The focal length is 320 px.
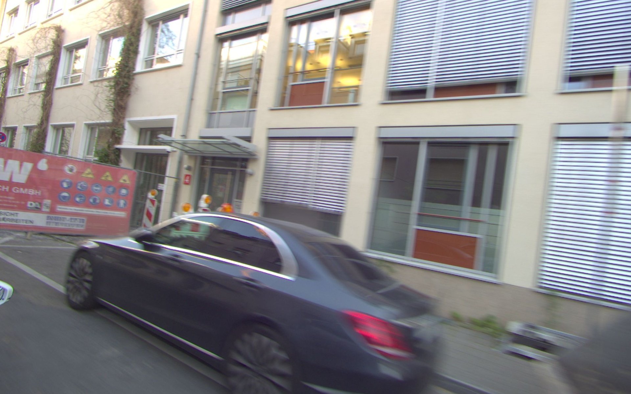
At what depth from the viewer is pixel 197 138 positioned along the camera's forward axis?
33.2 feet

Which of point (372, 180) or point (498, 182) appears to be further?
point (498, 182)

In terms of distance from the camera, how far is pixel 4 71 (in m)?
20.3

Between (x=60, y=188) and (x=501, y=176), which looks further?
(x=501, y=176)

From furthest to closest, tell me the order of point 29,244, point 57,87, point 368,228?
point 57,87 > point 29,244 > point 368,228

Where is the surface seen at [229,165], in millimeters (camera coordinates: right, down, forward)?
(-3087, -1364, 11500)

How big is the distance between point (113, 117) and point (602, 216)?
14.6 meters

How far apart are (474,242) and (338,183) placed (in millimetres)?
3075

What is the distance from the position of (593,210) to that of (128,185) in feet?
33.2

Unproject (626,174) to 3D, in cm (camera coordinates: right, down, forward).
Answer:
(468, -45, 491)

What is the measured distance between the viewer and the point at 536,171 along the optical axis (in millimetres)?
5456

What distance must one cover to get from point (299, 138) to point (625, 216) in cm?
625

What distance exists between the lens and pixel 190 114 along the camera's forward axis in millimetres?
10454

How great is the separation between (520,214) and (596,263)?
4.02 ft

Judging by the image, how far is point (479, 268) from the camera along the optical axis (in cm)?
590

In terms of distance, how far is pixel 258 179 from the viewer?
865 centimetres

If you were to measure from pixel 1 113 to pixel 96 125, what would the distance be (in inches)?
479

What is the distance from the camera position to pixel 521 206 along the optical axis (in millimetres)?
5520

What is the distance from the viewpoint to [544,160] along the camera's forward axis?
539 centimetres

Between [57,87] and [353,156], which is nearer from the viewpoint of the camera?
[353,156]

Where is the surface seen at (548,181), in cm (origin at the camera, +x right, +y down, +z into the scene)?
(383, -39, 537)

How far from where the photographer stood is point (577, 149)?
5.28m

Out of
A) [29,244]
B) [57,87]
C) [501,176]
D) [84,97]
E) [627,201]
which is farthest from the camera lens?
[57,87]
